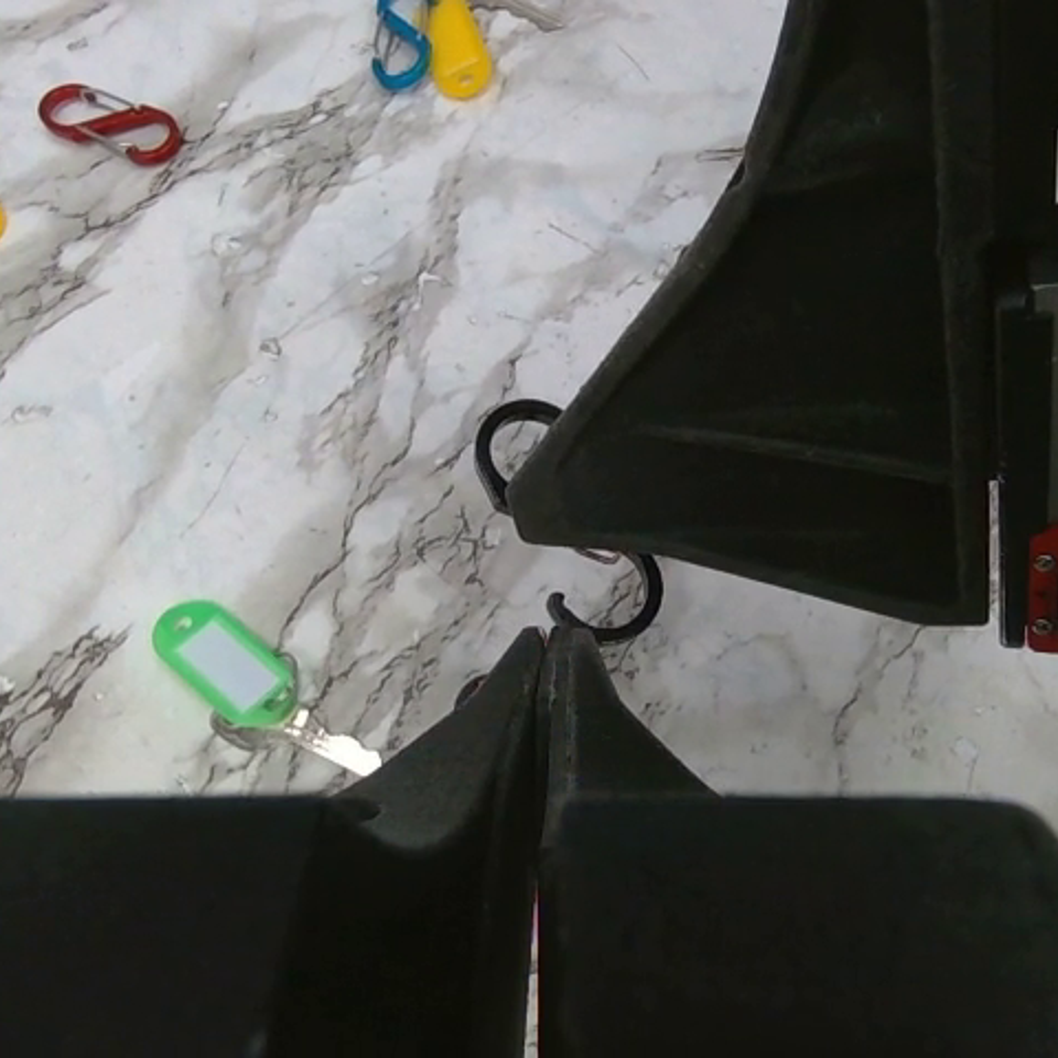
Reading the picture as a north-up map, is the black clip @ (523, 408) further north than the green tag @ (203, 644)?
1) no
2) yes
2) yes
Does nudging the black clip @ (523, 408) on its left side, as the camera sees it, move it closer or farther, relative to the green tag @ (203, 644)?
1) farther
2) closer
1) farther
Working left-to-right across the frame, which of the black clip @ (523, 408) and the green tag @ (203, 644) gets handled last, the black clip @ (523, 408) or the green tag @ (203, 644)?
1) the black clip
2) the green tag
1) the black clip
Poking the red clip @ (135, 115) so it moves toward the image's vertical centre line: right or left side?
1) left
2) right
1) left
